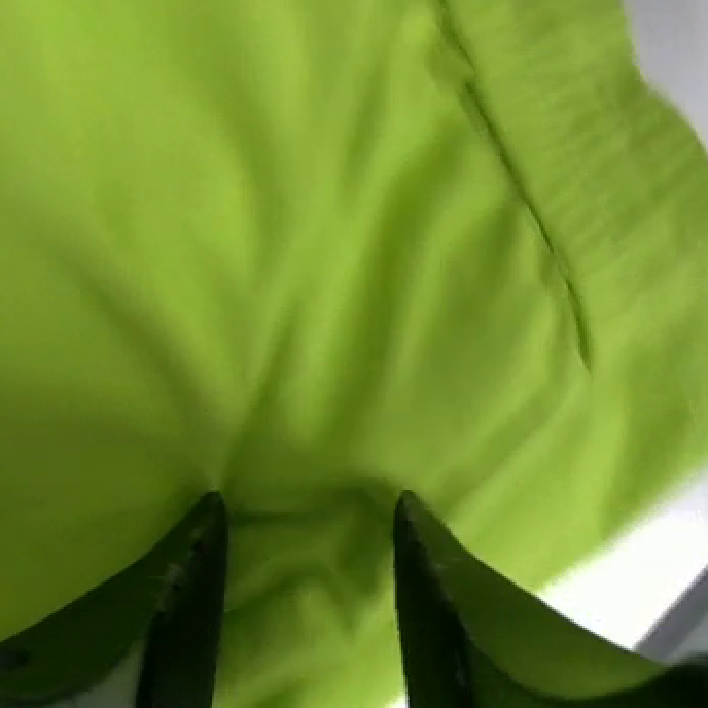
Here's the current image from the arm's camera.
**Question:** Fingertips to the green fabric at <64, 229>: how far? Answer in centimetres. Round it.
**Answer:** approx. 7 centimetres

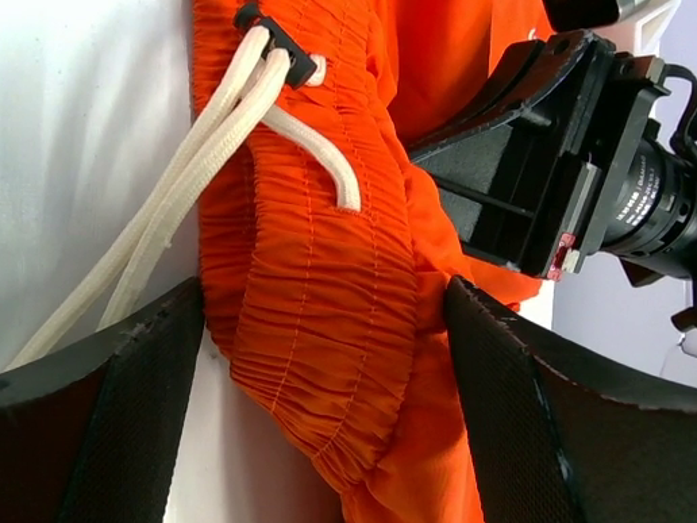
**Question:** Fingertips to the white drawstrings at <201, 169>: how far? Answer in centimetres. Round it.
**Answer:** approx. 5 centimetres

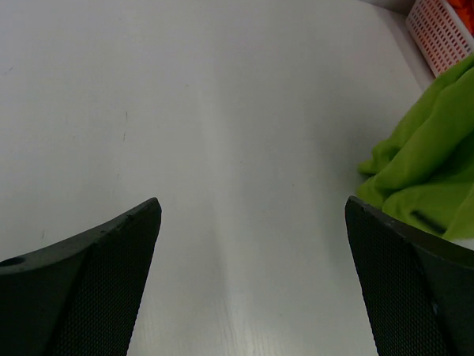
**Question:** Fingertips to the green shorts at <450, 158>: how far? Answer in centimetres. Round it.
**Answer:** approx. 28 centimetres

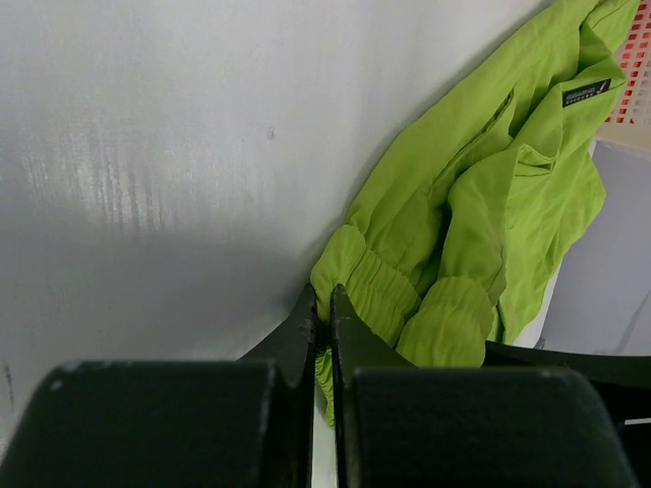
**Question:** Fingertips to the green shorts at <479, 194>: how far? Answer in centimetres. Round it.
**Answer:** approx. 10 centimetres

